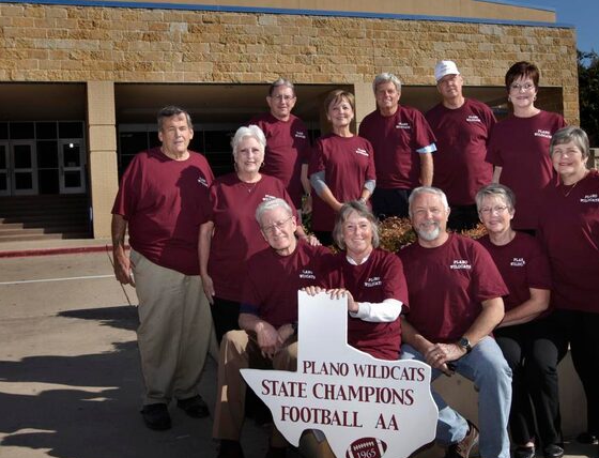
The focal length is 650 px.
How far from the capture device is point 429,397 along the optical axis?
10.3 feet

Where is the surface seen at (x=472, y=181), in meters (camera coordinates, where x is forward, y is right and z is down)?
(5.37, 1.41, -0.39)

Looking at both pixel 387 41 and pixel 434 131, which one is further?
pixel 387 41

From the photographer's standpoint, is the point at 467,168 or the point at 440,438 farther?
the point at 467,168

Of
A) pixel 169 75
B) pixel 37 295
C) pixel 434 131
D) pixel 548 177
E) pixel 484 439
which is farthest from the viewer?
pixel 169 75

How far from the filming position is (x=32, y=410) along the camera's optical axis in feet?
14.5

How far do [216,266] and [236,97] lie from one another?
17.5 m

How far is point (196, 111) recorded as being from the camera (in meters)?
24.5

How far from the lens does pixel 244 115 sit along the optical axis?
2600 cm

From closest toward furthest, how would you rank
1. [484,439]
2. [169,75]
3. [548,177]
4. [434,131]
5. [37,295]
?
[484,439]
[548,177]
[434,131]
[37,295]
[169,75]

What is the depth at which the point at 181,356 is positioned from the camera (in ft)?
14.5

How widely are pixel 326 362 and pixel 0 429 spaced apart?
2289 mm

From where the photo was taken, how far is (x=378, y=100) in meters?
5.26

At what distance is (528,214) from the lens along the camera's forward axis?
15.2ft

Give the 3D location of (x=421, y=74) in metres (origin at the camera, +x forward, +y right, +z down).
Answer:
(19.30, 3.62, -4.58)

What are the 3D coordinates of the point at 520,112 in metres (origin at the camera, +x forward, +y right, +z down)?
(4.82, 1.62, -0.85)

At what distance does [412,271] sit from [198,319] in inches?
63.1

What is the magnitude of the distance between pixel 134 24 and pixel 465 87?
10257 mm

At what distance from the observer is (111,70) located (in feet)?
55.0

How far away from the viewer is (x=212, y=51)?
57.3ft

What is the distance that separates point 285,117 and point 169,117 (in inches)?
45.6

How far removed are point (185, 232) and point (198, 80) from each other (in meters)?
14.0

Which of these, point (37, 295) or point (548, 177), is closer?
point (548, 177)
